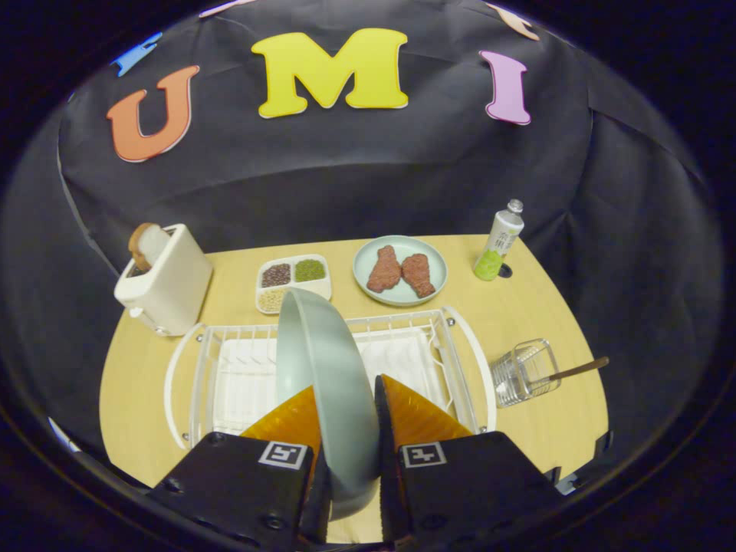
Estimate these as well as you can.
[request] How much more distant than the plate at column 330, row 384 is the toaster at column 165, row 289? Reply in plain English.
[reply] Estimated 24.5 cm.
[request] What's the camera depth reading for the point at column 283, row 440? Reply in plain English.
[reply] The camera is 6.9 cm from the point at column 283, row 440.
[request] Tell me how far into the scene the point at column 349, row 123 sits, measured from the camera. Reply in plain English.
[reply] It's about 48.1 cm away.
[request] Let me know the depth of the tabletop at column 536, row 307. Reply in plain English.
[reply] That's 48.4 cm.
[request] What's the range from the camera to the point at column 331, row 172? Reply in plain English.
[reply] 57.6 cm, roughly.
